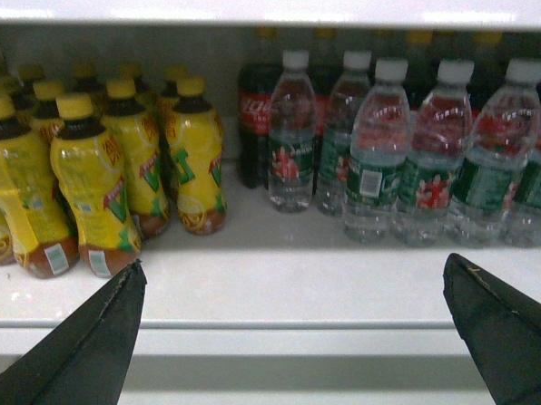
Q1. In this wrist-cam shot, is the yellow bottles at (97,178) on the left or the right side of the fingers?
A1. Left!

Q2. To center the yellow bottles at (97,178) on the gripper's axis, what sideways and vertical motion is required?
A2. The gripper should go 16.1 centimeters to the left and 9.4 centimeters down.

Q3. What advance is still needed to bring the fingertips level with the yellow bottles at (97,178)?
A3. Close to 23.4 centimeters.

